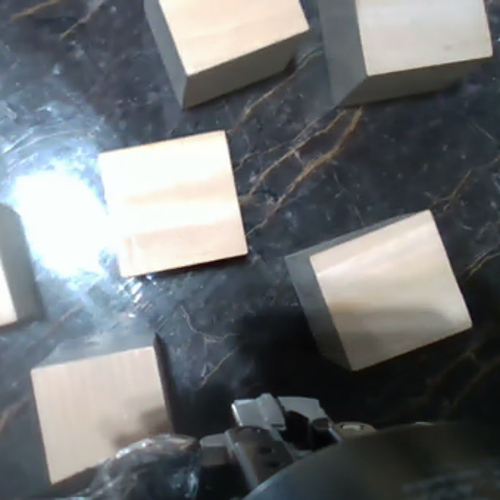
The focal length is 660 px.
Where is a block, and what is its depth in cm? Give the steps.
Pixel: (378, 291)
Edge pixels: (308, 319), (450, 266)
Size in the image = sqrt((450 - 308)^2 + (319 - 266)^2) = 152 px
Physical size: about 7.3 cm
Depth = focal length * physical size / size in the image = 660 * 7.3 / 152 = 31.7 cm
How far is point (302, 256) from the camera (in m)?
0.328
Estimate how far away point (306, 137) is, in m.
0.366
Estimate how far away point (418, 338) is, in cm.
31.0
